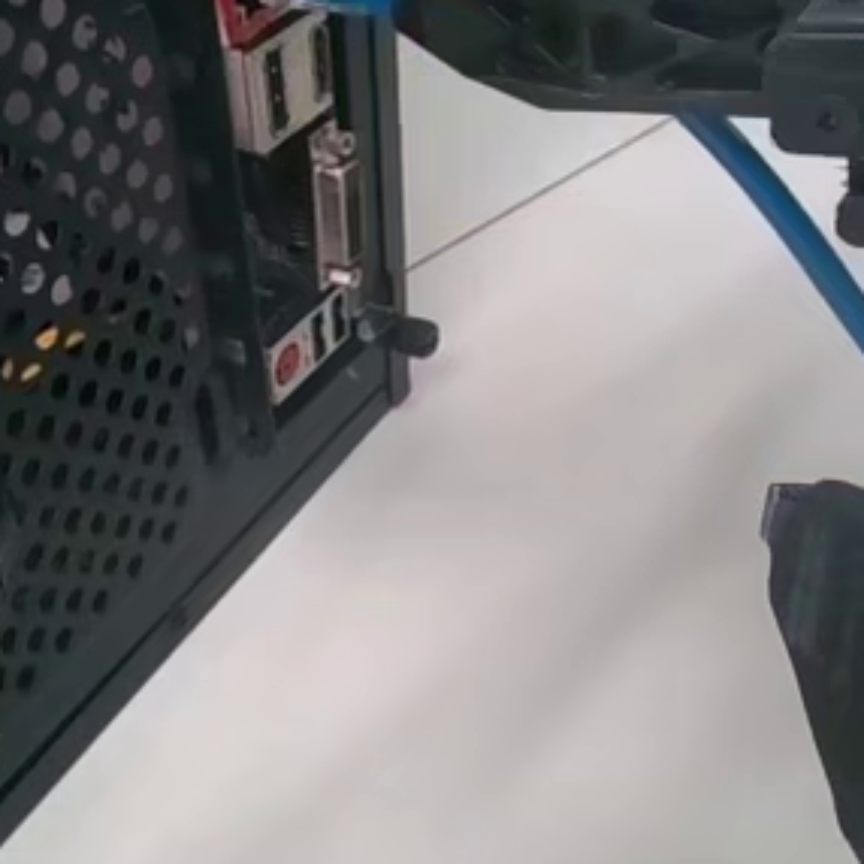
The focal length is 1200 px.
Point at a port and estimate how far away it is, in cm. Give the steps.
Position in the image: (276, 83)
Opposite edges: (273, 33), (289, 138)
Size in the image = √((289 − 273)² + (138 − 33)²) = 106 px
Physical size ≈ 2.1 cm
Distance = focal length × physical size / size in the image = 1200 × 2.1 / 106 = 23.8 cm
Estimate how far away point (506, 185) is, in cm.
38.9
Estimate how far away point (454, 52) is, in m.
0.19
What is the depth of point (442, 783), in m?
0.23
